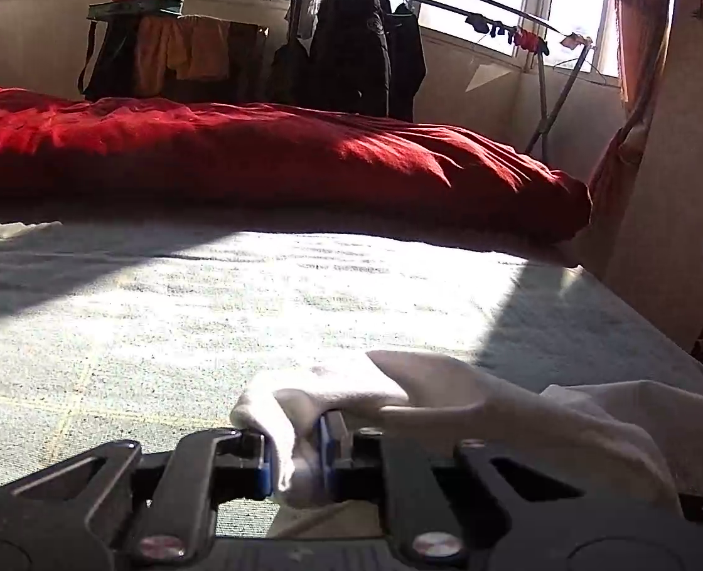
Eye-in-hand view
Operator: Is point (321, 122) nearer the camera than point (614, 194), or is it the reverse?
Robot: point (321, 122)
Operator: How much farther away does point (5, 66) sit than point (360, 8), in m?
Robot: 0.32 m
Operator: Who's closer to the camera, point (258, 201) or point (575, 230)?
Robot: point (258, 201)
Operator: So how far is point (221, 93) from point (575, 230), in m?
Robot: 1.39 m
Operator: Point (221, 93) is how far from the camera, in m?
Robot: 1.67 m
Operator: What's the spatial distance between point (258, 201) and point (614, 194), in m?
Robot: 1.83 m
